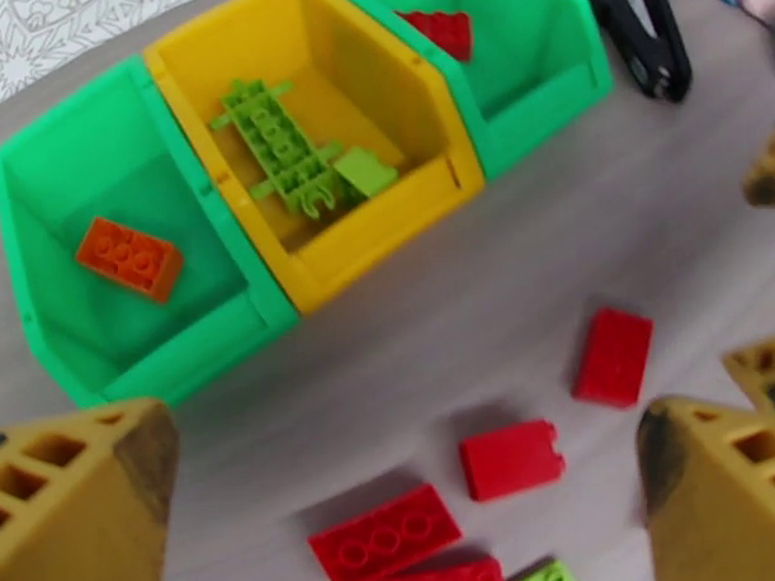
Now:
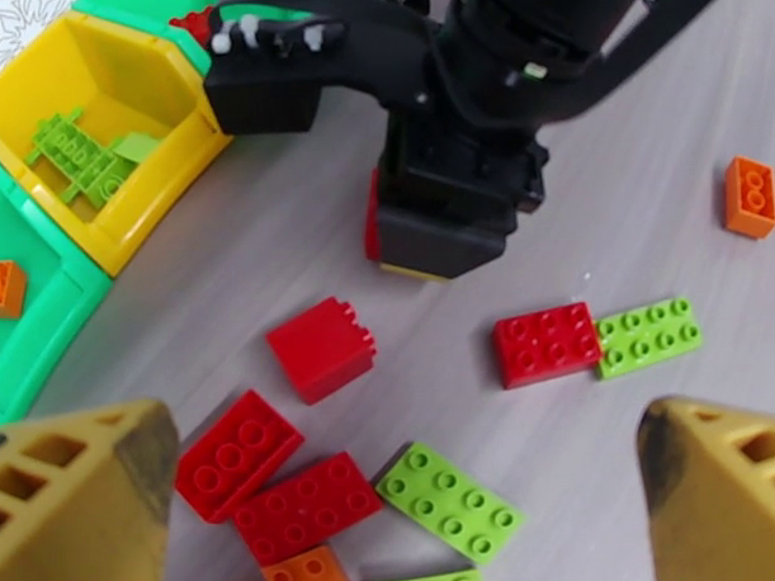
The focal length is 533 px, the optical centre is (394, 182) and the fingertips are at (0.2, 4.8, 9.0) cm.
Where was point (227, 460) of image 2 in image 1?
[381, 542]
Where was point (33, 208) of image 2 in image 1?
[218, 204]
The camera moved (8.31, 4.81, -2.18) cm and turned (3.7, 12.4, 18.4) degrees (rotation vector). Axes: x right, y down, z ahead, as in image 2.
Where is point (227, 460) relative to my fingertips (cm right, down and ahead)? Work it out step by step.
Match in image 1: (381, 542)
Lens distortion: too large to triangulate
Depth by eye ~ 20.6 cm
Right of the camera ~ -7.6 cm
Down from the camera ~ 12.7 cm
From the fingertips = (right, down, depth) - fingertips = (-7.6, 12.7, 20.6) - (0.2, 4.8, 9.0) = (-7.8, 7.9, 11.6) cm
Between the fingers? no
